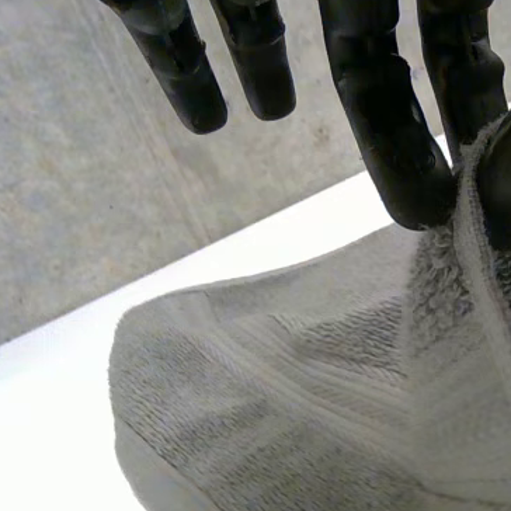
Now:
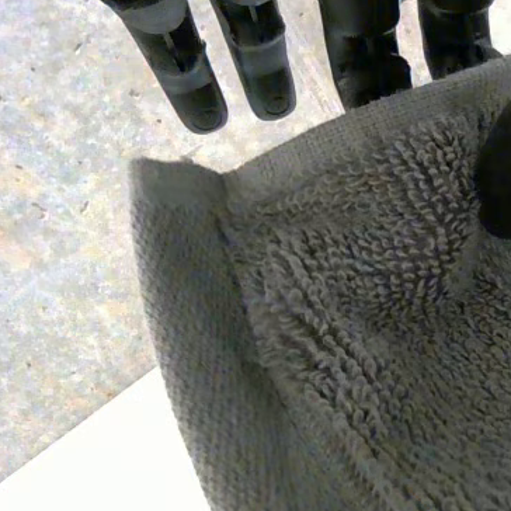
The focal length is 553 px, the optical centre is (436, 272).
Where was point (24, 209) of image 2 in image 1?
out of view
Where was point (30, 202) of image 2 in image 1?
out of view
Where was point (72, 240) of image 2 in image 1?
out of view
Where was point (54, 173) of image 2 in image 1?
out of view
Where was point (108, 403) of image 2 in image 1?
out of view
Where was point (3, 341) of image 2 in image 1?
out of view
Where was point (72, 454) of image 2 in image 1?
out of view
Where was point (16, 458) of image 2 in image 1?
out of view
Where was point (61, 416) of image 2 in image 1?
out of view
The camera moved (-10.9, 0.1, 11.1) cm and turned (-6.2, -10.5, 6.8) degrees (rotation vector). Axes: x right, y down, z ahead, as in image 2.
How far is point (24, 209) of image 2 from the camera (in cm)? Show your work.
Match in image 1: out of view, so can't triangulate
Estimated depth ≈ 45.2 cm
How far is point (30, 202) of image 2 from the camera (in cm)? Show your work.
Match in image 1: out of view, so can't triangulate
Estimated depth ≈ 45.4 cm
